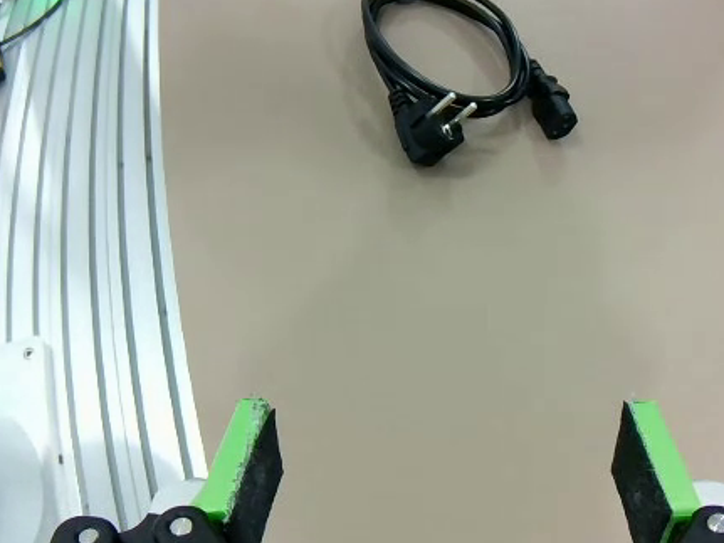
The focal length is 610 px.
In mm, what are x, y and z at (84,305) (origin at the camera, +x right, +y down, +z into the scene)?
(-240, 29, 488)

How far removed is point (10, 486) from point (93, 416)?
3.66 inches

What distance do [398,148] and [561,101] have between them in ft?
0.351

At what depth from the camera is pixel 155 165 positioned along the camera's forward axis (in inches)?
22.00

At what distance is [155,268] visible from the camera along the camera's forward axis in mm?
505

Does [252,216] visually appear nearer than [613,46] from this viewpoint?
Yes

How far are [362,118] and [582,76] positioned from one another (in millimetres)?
164

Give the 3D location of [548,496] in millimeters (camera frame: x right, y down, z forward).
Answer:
(88, 109, 270)

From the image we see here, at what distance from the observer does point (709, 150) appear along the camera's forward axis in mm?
371

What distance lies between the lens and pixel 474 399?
0.295m

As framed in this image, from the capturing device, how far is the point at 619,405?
0.289 m

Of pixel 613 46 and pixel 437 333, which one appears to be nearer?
pixel 437 333

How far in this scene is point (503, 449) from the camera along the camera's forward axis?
282 millimetres

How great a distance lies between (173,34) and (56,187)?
0.221 metres

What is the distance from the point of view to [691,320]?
0.310m

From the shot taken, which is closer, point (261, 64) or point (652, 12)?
point (261, 64)

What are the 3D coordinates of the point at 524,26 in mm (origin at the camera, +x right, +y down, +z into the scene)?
(122, -189, 429)

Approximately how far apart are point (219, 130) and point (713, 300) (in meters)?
0.325

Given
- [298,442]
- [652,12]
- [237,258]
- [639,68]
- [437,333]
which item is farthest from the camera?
[652,12]

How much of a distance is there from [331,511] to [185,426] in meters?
0.206

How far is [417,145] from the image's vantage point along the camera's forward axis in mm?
353

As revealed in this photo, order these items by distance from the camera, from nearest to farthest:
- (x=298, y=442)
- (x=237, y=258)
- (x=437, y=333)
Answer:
(x=298, y=442)
(x=437, y=333)
(x=237, y=258)

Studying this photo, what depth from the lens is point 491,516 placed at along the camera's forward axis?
10.50 inches
